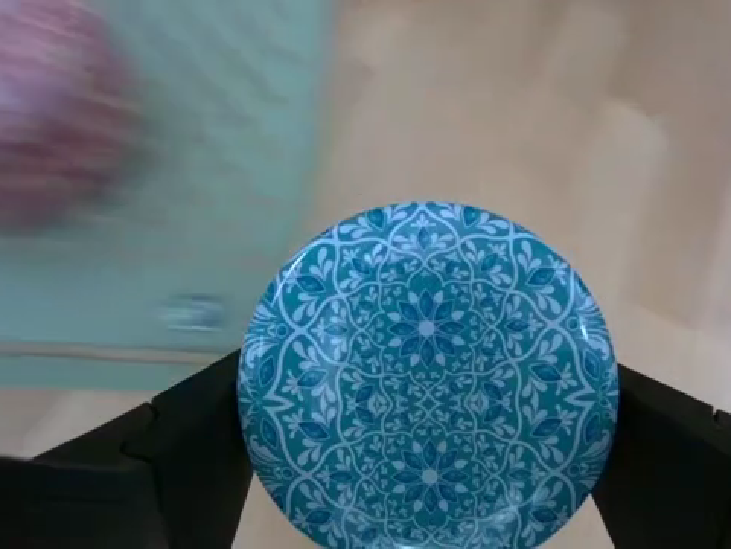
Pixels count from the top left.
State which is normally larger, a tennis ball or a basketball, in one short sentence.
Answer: A basketball is larger than a tennis ball.
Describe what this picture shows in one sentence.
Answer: A round teal and blue object with a decorative design sits between two black gripper fingers above a pale wood-like surface, with a light green surface and a blurry reddish-pink object at the left.
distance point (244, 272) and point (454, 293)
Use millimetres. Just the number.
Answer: 205
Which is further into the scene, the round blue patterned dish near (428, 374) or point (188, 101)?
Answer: point (188, 101)
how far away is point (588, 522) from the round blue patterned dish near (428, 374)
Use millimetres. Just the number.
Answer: 218
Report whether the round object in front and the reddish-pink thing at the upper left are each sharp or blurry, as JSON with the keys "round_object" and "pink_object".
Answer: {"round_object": "sharp", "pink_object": "blurry"}
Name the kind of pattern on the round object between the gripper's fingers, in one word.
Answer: Floral
